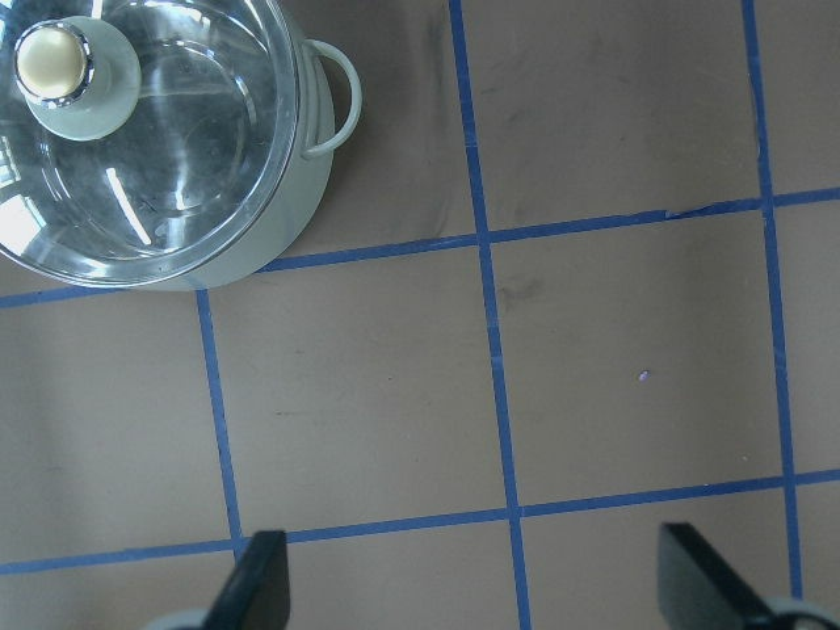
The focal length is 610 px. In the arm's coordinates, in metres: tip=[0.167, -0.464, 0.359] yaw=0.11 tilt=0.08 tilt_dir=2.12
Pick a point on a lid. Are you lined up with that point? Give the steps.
Lid: at (147, 141)
Where the gripper would land: (453, 374)
Error right in the image ~ -0.212 m
Error up in the image ~ 0.177 m
Image right, in the arm's axes = (cos(yaw), sin(yaw)) = (cos(0.11), sin(0.11)) = (0.994, 0.110)
Image up, in the arm's axes = (-sin(yaw), cos(yaw)) = (-0.110, 0.994)
Move = error right * image right + error up * image up = -0.212 * (0.994, 0.110) + 0.177 * (-0.110, 0.994) = (-0.230, 0.153) m
New position = tip + move = (0.167, -0.464) + (-0.230, 0.153) = (-0.063, -0.311) m
Distance to move = sqrt((-0.230)**2 + 0.153**2) = 0.276 m
Lined up (within 0.02 m)? 0.276 >= 0.02, so no
